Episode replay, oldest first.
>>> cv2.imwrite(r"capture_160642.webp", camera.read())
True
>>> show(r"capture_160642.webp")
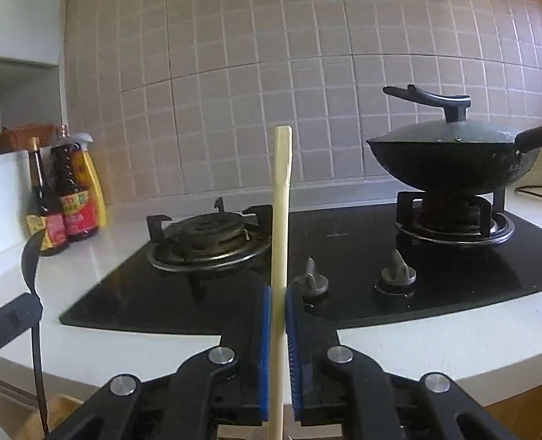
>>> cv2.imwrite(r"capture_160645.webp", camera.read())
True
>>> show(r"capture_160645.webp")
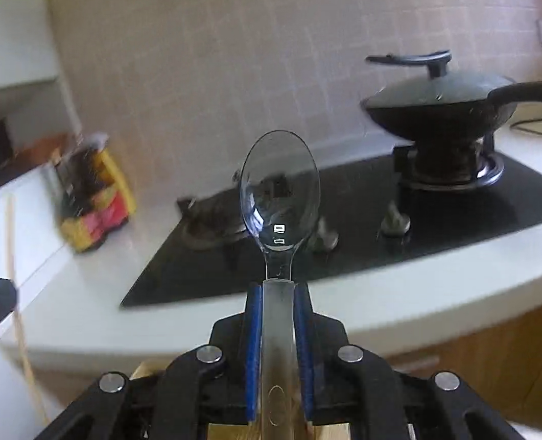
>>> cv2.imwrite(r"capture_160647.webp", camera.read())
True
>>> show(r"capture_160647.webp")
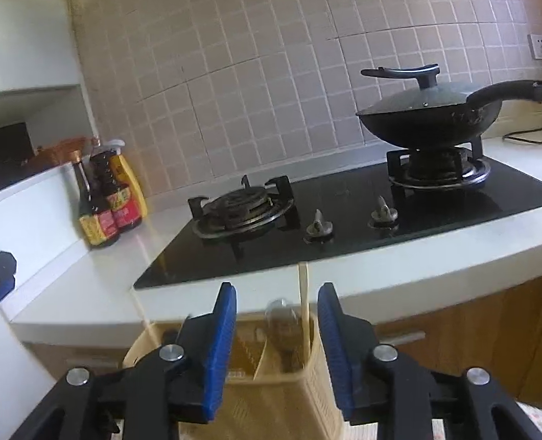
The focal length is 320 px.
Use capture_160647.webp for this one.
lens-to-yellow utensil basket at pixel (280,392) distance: 8.4 inches.
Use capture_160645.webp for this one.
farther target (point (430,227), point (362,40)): Point (362,40).
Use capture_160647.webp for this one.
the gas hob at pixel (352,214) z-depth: 20.4 inches.
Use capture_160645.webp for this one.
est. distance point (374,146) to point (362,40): 11.1 inches.
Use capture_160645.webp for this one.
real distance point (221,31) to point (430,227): 26.8 inches.
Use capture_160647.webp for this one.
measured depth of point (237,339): 11.7 inches.
